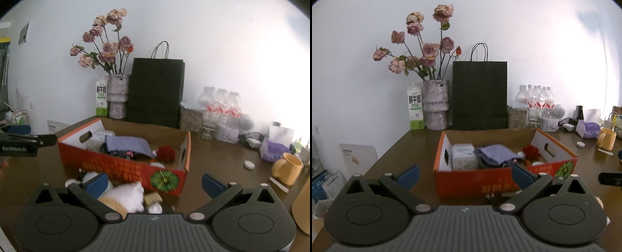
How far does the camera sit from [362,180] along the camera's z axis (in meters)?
0.07

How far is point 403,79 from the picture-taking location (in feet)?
2.40

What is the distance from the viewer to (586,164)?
0.35 m

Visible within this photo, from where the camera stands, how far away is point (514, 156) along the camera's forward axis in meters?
0.37

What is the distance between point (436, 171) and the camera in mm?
247

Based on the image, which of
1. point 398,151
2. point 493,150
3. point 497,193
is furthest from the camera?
point 398,151

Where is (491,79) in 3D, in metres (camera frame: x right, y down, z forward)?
(0.118, -0.226, 0.621)

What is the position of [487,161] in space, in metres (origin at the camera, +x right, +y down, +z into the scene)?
(0.051, 0.075, 0.340)

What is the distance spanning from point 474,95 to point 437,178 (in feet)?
1.55

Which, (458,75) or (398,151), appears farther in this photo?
(458,75)

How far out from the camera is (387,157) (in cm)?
43.6

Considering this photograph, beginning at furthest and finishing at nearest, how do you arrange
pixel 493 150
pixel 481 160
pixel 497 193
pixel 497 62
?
pixel 497 62
pixel 493 150
pixel 481 160
pixel 497 193

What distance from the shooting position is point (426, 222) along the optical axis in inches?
1.88

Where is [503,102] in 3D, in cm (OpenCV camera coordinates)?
(17.4, -12.4, 64.4)

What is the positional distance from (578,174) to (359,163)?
133.8cm

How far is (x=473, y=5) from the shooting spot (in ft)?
1.93

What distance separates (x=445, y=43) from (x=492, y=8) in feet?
1.36

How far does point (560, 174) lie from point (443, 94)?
56.4 cm

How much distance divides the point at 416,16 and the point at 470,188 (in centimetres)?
64.0

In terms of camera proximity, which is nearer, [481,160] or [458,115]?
[481,160]

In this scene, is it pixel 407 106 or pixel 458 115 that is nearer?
pixel 458 115

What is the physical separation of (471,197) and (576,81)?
94.3 cm

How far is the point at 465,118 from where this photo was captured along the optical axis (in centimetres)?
67.6
